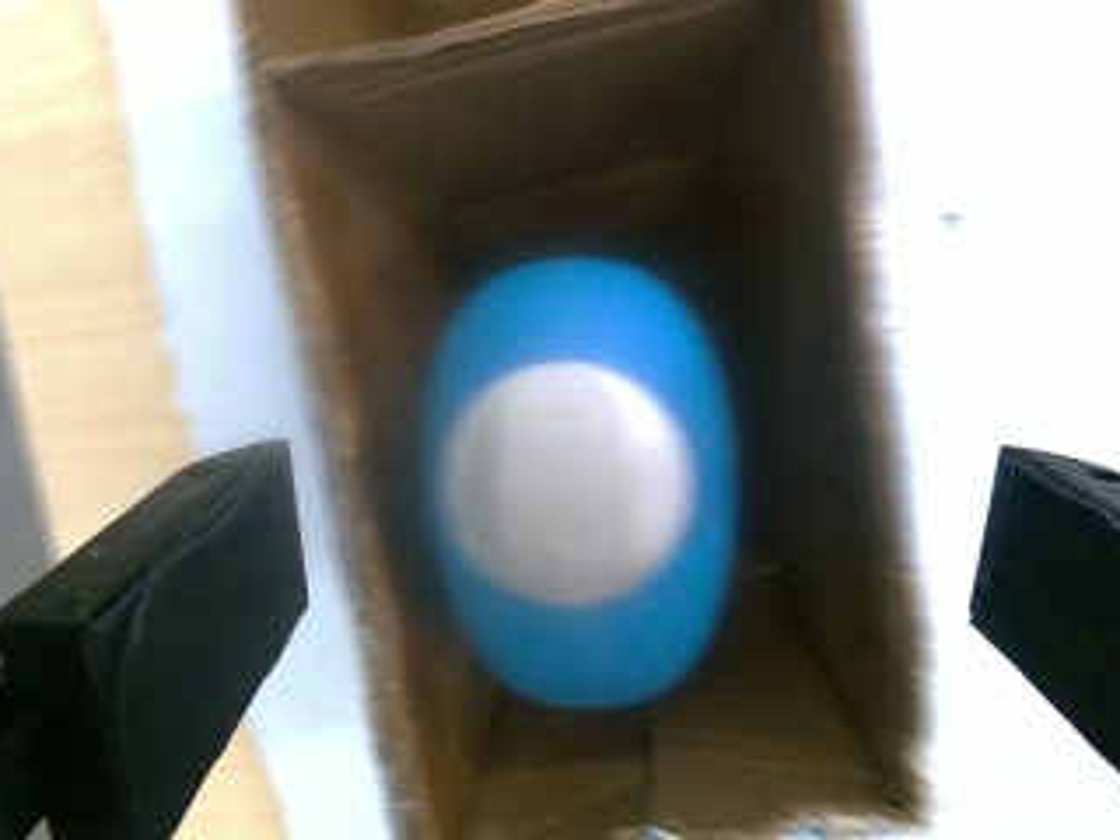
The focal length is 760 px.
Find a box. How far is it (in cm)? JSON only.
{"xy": [495, 131], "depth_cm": 18.5}
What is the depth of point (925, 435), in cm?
28.3
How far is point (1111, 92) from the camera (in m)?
0.267
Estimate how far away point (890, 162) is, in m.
0.274
